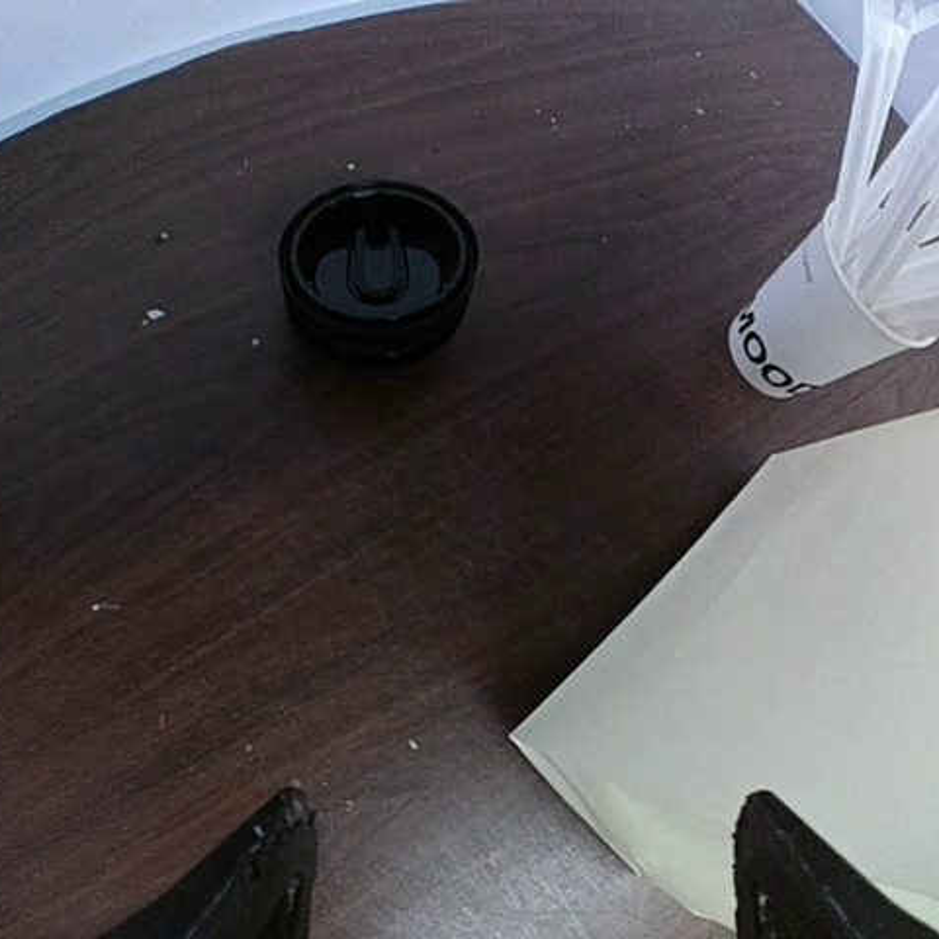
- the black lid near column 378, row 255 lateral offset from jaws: left 7 centimeters
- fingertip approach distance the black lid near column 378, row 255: 25 centimeters
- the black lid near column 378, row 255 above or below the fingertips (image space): above
